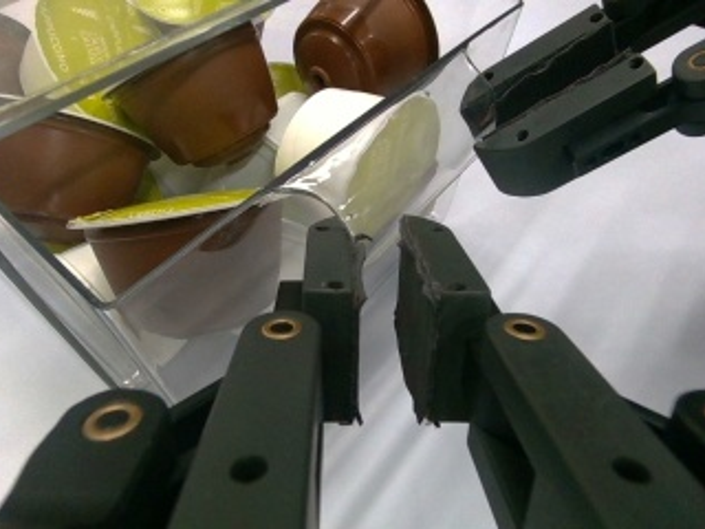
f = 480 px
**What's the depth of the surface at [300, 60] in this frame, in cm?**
16.5

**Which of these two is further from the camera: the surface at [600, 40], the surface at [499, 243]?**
surface at [499, 243]

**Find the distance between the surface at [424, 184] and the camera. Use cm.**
13.8

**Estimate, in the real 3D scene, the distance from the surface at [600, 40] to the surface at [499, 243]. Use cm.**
11.4

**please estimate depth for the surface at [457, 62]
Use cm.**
12.4

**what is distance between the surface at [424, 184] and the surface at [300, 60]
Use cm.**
6.7

